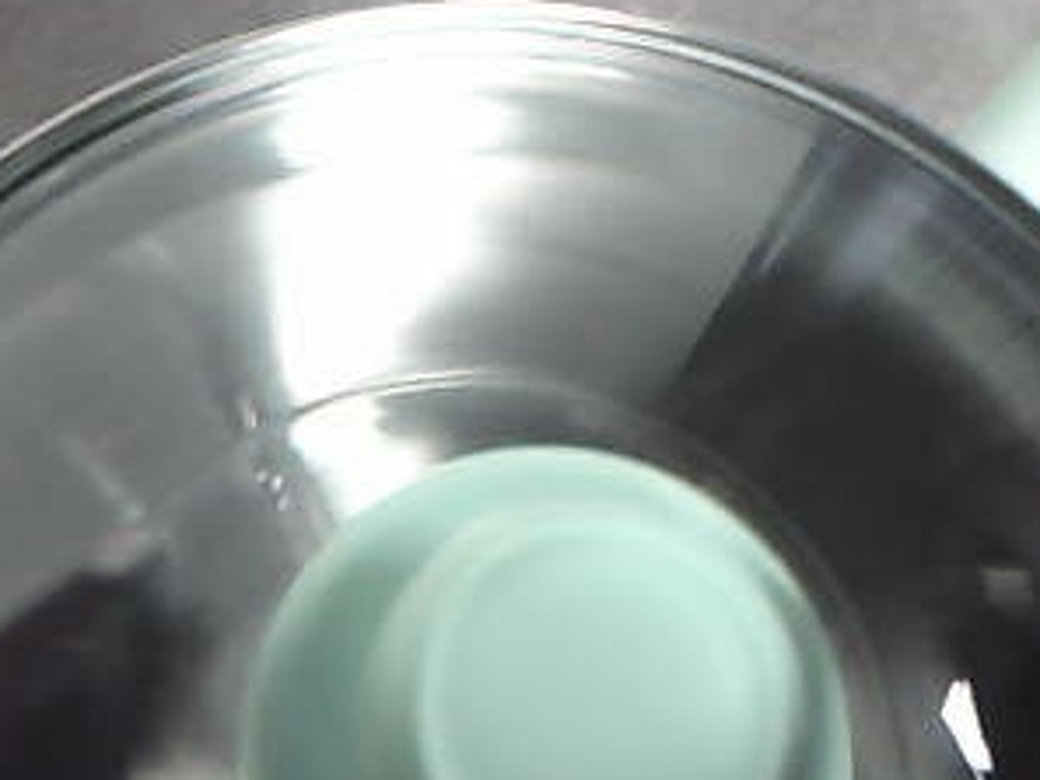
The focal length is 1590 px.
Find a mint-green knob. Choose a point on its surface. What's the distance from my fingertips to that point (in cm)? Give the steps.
Where the fingertips would meet: at (567, 585), depth: about 12.3 cm
Mint-green knob: at (548, 725), depth: about 10.7 cm
Ahead = object depth - fingertip depth = 10.7 - 12.3 = -1.6 cm
Right of the fingertips: about -0.1 cm
Down from the fingertips: about 0.5 cm
Total distance = sqrt(ahead^2 + right^2 + down^2) = sqrt((-1.6)^2 + (-0.1)^2 + 0.5^2) = 1.7 cm
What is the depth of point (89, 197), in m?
0.16
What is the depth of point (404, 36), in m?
0.16
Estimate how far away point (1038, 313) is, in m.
0.17
